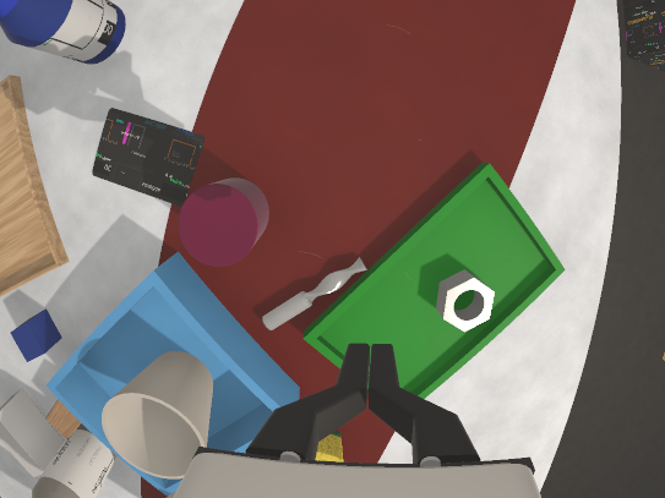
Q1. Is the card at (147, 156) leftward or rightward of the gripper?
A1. Left, I think.

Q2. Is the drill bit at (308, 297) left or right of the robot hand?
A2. Going by the photo, left.

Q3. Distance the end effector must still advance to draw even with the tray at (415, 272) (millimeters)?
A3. 140 millimetres forward.

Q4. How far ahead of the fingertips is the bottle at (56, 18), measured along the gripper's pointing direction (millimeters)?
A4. About 32 millimetres, forward only.

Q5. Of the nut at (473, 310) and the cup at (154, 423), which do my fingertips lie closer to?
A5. My pick is the nut.

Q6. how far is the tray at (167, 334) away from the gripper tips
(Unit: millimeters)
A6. It measures 209 millimetres.

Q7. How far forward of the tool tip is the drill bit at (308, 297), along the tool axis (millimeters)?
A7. 119 millimetres.

